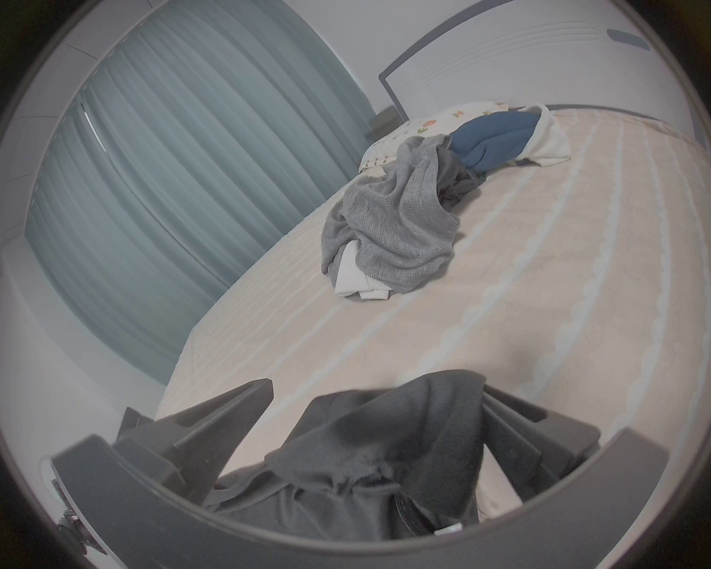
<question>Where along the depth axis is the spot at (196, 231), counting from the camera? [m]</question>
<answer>1.078 metres</answer>
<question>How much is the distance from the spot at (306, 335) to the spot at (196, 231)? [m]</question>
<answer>1.379 metres</answer>
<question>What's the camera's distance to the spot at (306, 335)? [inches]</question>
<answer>11.3 inches</answer>
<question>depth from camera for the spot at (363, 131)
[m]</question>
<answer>1.226 metres</answer>
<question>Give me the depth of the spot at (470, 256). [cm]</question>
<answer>20.8 centimetres</answer>
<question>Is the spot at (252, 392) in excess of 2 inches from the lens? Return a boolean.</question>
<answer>True</answer>
